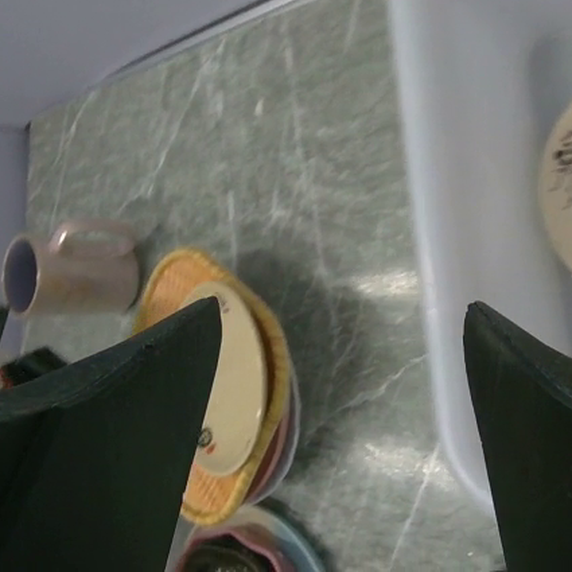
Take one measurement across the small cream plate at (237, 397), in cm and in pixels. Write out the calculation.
Physical size ≈ 14.3 cm
Edges: (221, 283), (234, 471)
Size in the image = √((234 - 221)² + (471 - 283)²) = 188 px
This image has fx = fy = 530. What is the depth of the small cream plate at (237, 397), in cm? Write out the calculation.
Distance from the camera = focal length × physical size / size in the image = 530 × 14.3 / 188 = 40.3 cm
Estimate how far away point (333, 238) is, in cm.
45.6
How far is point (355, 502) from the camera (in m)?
0.426
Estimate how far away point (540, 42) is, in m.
0.356
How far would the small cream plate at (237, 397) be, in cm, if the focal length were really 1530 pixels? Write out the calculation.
Distance from the camera = focal length × physical size / size in the image = 1530 × 14.3 / 188 = 116.4 cm
